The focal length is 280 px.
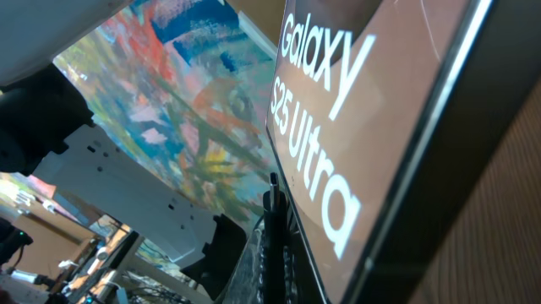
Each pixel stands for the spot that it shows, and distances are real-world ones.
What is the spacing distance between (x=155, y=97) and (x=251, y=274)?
1.137m

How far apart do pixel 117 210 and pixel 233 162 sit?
0.938 metres

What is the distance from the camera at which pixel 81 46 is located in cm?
102.7

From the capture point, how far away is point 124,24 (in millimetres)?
880

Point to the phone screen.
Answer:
(363, 110)

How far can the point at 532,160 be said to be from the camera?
28.6 centimetres

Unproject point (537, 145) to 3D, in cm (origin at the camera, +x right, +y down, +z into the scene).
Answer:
(28.9, -0.5, 29.2)

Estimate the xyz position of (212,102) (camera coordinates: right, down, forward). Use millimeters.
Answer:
(-203, -176, 1004)

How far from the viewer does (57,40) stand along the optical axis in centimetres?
22.8

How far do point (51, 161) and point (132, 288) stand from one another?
1283mm

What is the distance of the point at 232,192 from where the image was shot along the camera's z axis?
4.665 feet

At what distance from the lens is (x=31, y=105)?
25.5 centimetres

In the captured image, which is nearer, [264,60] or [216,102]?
[264,60]

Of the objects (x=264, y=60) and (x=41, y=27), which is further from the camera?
(x=264, y=60)

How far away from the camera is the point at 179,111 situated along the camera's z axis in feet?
3.606

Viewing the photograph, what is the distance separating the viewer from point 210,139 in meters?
1.168

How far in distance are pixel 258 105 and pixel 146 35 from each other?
426 mm
